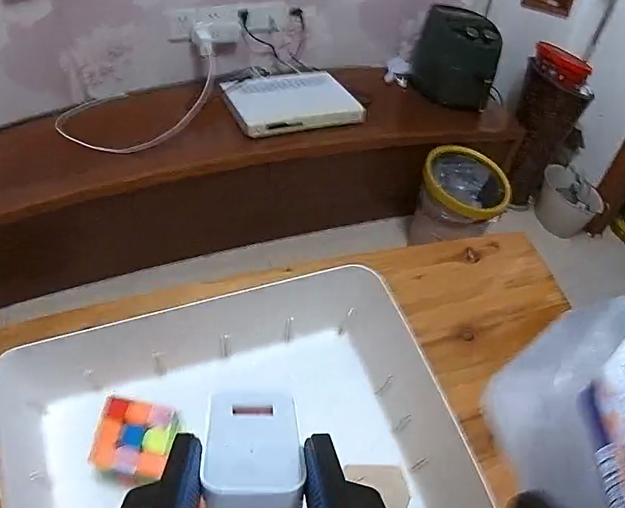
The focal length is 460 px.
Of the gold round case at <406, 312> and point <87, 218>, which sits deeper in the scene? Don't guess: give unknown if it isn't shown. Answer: unknown
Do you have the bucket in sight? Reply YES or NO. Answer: YES
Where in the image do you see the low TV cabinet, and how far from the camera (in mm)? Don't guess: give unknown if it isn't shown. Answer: <219, 166>, 1042 mm
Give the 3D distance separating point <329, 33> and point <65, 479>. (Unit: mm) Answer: 1363 mm
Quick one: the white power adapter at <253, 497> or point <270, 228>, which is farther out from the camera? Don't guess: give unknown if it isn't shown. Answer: point <270, 228>
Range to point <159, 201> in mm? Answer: 1065 mm
